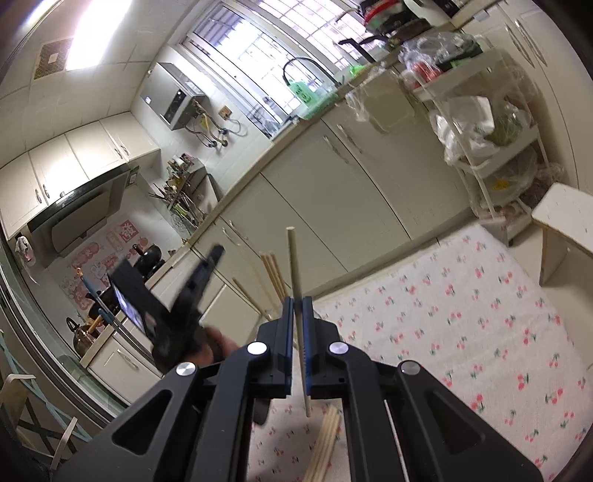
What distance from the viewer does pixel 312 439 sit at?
214 mm

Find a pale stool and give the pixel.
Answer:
[567,230]

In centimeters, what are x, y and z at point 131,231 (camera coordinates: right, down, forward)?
(-148.6, -14.8, 162.8)

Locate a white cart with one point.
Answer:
(493, 148)

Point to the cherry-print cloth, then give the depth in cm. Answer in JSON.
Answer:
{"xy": [463, 315], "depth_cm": 20.8}

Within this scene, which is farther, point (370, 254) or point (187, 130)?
point (187, 130)

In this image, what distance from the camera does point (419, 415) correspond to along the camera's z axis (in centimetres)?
4.0

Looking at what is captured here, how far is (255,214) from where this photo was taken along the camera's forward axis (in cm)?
115.6

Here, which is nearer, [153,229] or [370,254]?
[370,254]

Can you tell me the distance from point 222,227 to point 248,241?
0.175 meters

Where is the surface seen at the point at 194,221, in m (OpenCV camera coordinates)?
(-0.906, -0.238, 1.832)

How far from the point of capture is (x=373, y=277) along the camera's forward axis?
44.40 inches

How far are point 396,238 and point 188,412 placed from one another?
3.602ft

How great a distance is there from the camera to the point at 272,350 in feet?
0.247

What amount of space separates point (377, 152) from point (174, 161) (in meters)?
1.656

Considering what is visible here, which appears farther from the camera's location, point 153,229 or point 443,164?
point 153,229

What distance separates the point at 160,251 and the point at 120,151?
98.4cm

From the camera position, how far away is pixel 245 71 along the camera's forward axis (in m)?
1.323

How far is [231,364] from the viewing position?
6.1 centimetres

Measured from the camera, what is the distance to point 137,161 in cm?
151.6
